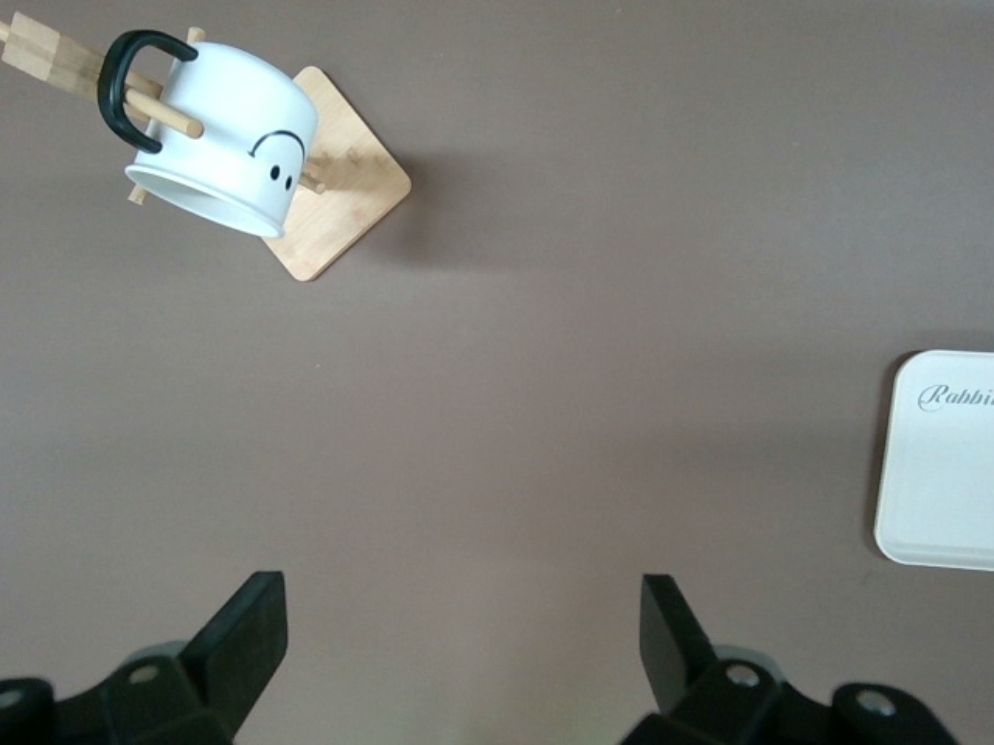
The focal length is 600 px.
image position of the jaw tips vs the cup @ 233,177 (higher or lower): Lower.
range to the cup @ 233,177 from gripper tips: 11.2 in.
